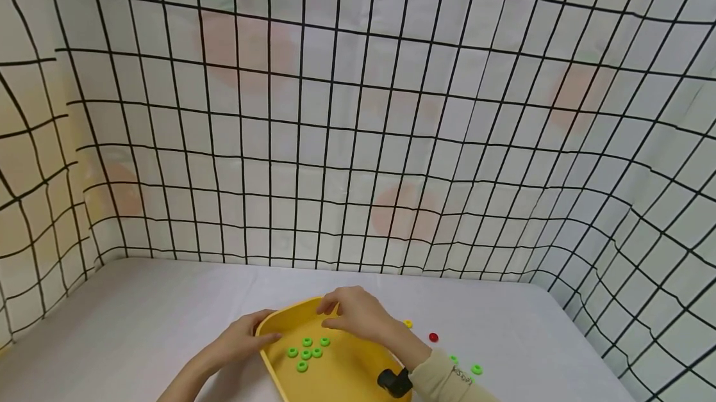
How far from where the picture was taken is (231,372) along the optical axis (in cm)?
48.3

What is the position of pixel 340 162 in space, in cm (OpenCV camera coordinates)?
(-3.3, -8.3, 60.0)

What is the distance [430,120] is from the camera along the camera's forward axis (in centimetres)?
56.4

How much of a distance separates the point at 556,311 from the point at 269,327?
0.62 m

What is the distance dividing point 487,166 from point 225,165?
51.0 cm

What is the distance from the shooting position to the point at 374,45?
502 mm

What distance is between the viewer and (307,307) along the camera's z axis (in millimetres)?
560

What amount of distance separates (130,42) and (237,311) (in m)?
0.54

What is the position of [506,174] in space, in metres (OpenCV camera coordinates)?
(0.301, -0.061, 0.621)

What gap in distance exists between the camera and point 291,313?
53.7 centimetres

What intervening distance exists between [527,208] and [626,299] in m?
0.25

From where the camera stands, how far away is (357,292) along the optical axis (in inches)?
18.22

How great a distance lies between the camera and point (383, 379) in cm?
41.4

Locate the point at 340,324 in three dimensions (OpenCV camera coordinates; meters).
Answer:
(-0.025, 0.196, 0.445)

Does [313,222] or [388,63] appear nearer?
[388,63]

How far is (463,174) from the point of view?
1.998 ft

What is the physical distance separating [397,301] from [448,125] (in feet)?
1.35

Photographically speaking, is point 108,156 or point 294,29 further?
point 108,156

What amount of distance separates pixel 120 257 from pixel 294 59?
59.3 cm

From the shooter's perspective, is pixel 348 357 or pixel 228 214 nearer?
pixel 348 357

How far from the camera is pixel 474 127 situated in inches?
22.08
